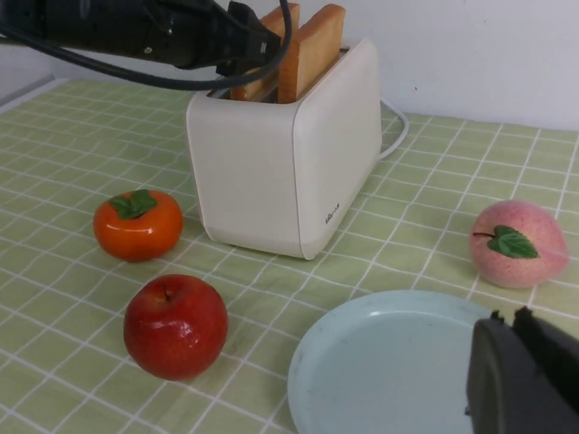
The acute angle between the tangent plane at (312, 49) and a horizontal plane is 82°.
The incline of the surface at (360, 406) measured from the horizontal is 0°.
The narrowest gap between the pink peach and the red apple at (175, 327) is 21.5 cm.
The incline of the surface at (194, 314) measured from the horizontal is 41°.
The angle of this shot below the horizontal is 33°.
